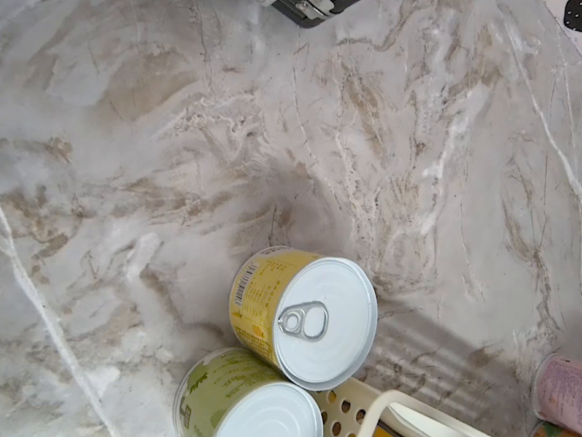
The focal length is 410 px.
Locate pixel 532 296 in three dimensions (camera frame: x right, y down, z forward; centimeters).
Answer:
(25.6, 8.1, 46.9)

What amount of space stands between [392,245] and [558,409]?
284 millimetres

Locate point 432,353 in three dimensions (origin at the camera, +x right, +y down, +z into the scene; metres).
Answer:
(0.128, 0.118, 0.388)

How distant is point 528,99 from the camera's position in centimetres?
44.0

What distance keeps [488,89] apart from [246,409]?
0.344 metres

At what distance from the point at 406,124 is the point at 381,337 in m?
0.166

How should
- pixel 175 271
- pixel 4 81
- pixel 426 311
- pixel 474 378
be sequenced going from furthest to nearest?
pixel 474 378 > pixel 426 311 > pixel 175 271 > pixel 4 81

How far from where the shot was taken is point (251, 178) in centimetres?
27.8

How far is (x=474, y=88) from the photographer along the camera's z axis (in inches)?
15.54

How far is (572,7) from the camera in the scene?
1.551 feet

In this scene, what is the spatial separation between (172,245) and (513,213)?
0.350 meters

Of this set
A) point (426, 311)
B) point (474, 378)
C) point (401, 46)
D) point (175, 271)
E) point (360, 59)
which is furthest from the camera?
point (474, 378)

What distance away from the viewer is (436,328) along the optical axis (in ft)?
1.279

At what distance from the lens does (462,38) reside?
38.2cm

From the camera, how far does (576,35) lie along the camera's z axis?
502 mm

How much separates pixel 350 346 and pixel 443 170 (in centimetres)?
19.4

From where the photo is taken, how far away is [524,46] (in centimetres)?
43.0

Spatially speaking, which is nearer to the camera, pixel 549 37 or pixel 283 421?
pixel 283 421

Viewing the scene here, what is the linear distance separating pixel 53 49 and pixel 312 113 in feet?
0.545

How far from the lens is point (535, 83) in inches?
17.48

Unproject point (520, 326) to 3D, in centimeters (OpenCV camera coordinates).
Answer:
(24.1, 11.0, 46.1)

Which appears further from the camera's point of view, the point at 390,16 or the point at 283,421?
the point at 390,16

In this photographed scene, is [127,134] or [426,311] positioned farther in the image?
[426,311]
